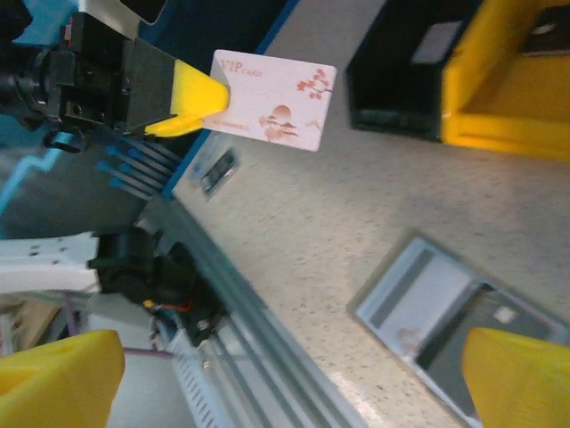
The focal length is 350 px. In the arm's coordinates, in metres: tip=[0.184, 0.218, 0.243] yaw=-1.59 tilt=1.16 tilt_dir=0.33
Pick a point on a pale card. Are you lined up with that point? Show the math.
Pale card: at (280, 97)
Going straight down, the gripper lands at: (495, 404)
Offset right in the image ~ -0.035 m
Offset up in the image ~ 0.167 m
Image right, in the arm's axes = (cos(yaw), sin(yaw)) = (cos(-1.59), sin(-1.59)) = (-0.019, -1.000)
Image up, in the arm's axes = (-sin(yaw), cos(yaw)) = (1.000, -0.019)
Move = offset right * image right + offset up * image up = -0.035 * (-0.019, -1.000) + 0.167 * (1.000, -0.019) = (0.168, 0.032) m
Goal = tip + move = (0.184, 0.218) + (0.168, 0.032) = (0.352, 0.250) m
Distance to move = sqrt(0.168**2 + 0.032**2) = 0.171 m
Lined up (within 0.02 m)? 0.171 >= 0.02, so no
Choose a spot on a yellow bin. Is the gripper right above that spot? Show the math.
Yellow bin: at (505, 100)
Going straight down, the gripper lands at: (495, 404)
Offset right in the image ~ 0.087 m
Offset up in the image ~ 0.248 m
Image right, in the arm's axes = (cos(yaw), sin(yaw)) = (cos(-1.59), sin(-1.59)) = (-0.019, -1.000)
Image up, in the arm's axes = (-sin(yaw), cos(yaw)) = (1.000, -0.019)
Move = offset right * image right + offset up * image up = 0.087 * (-0.019, -1.000) + 0.248 * (1.000, -0.019) = (0.246, -0.092) m
Goal = tip + move = (0.184, 0.218) + (0.246, -0.092) = (0.430, 0.126) m
Distance to move = sqrt(0.246**2 + (-0.092)**2) = 0.263 m
Lined up (within 0.02 m)? 0.263 >= 0.02, so no
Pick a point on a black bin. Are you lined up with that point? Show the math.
Black bin: at (394, 70)
Going straight down, the gripper lands at: (495, 404)
Offset right in the image ~ 0.003 m
Offset up in the image ~ 0.350 m
Image right, in the arm's axes = (cos(yaw), sin(yaw)) = (cos(-1.59), sin(-1.59)) = (-0.019, -1.000)
Image up, in the arm's axes = (-sin(yaw), cos(yaw)) = (1.000, -0.019)
Move = offset right * image right + offset up * image up = 0.003 * (-0.019, -1.000) + 0.350 * (1.000, -0.019) = (0.350, -0.010) m
Goal = tip + move = (0.184, 0.218) + (0.350, -0.010) = (0.534, 0.208) m
Distance to move = sqrt(0.350**2 + (-0.010)**2) = 0.350 m
Lined up (within 0.02 m)? 0.350 >= 0.02, so no
